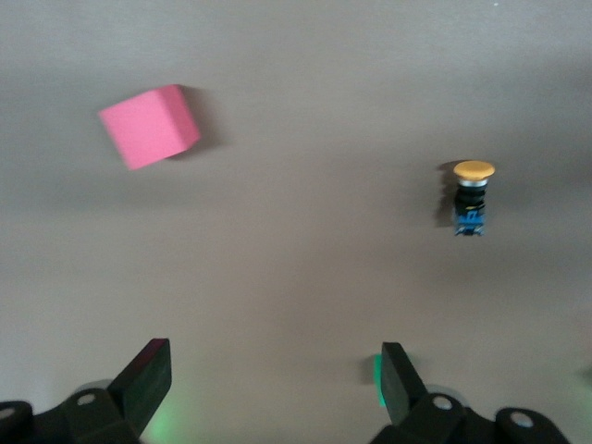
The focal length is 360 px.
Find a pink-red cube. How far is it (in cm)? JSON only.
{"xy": [148, 124], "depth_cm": 32.8}
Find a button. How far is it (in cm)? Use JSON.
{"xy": [473, 197], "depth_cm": 38.8}
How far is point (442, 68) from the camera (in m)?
0.363
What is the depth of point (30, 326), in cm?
50.8
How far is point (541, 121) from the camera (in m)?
0.386
